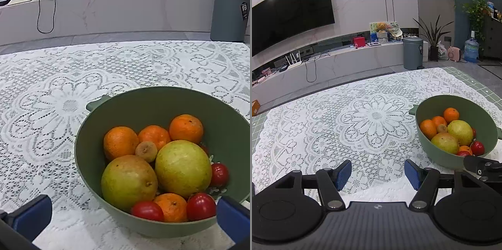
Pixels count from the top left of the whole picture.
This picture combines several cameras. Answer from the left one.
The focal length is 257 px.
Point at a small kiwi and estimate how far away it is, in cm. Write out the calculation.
Location: (146, 150)
Opposite edges: (138, 145), (156, 156)
Apparent size = √((156 − 138)² + (156 − 145)²) = 21 px
True size ≈ 2.5 cm
Distance from the camera = focal length × true size ÷ apparent size = 257 × 2.5 ÷ 21 = 30.6 cm
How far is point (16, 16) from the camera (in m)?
1.571
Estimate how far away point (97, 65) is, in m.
0.551
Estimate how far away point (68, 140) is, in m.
0.382
